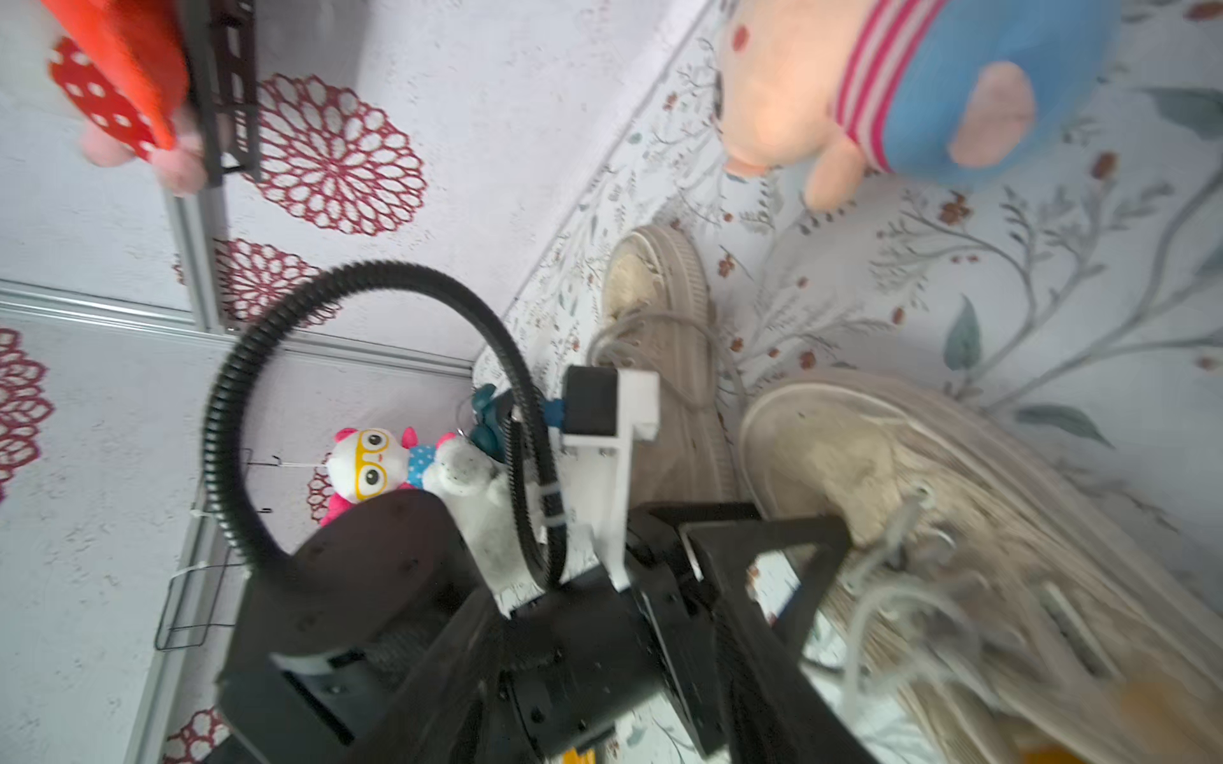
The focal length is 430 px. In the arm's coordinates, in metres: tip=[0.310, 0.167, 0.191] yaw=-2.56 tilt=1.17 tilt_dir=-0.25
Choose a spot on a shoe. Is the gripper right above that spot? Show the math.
Shoe: at (1000, 608)
Going straight down, the gripper lands at: (899, 575)
Error right in the picture ≈ 0.025 m
Error up in the picture ≈ -0.008 m
Picture right, in the arm's axes = (cos(yaw), sin(yaw)) = (cos(-2.56), sin(-2.56)) = (-0.836, -0.549)
Picture up, in the arm's axes = (-sin(yaw), cos(yaw)) = (0.549, -0.836)
Move = error right × picture right + error up × picture up = 0.025 × (-0.836, -0.549) + (-0.008) × (0.549, -0.836) = (-0.025, -0.007) m
Target = tip + move = (0.310, 0.167) + (-0.025, -0.007) = (0.285, 0.160) m
Length of the move = √((-0.025)² + (-0.007)²) = 0.026 m
Lined up (within 0.02 m)? 0.026 ≥ 0.02, so no
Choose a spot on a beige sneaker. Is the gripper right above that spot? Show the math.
Beige sneaker: at (656, 335)
Going straight down, the gripper lands at: (899, 575)
Error right in the picture ≈ -0.133 m
Error up in the picture ≈ 0.132 m
Picture right, in the arm's axes = (cos(yaw), sin(yaw)) = (cos(-2.56), sin(-2.56)) = (-0.836, -0.549)
Picture up, in the arm's axes = (-sin(yaw), cos(yaw)) = (0.549, -0.836)
Move = error right × picture right + error up × picture up = -0.133 × (-0.836, -0.549) + 0.132 × (0.549, -0.836) = (0.184, -0.037) m
Target = tip + move = (0.310, 0.167) + (0.184, -0.037) = (0.494, 0.130) m
Length of the move = √(0.184² + (-0.037)²) = 0.188 m
Lined up (within 0.02 m)? 0.188 ≥ 0.02, so no
